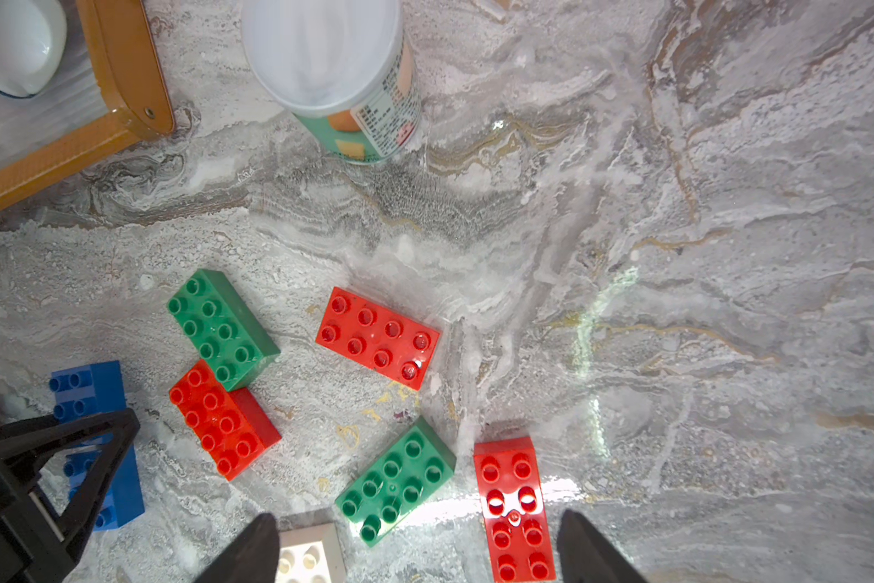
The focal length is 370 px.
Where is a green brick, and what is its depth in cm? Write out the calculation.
Position in the image: (412, 469)
Endpoints: (355, 523), (442, 441)
Size in the image = √((442 - 355)² + (523 - 441)²) = 120 px
Real size ≈ 6.5 cm
Distance = focal length × real size / size in the image = 370 × 6.5 / 120 = 20.0 cm
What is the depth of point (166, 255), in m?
0.24
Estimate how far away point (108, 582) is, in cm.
26.0
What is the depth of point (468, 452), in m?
0.21
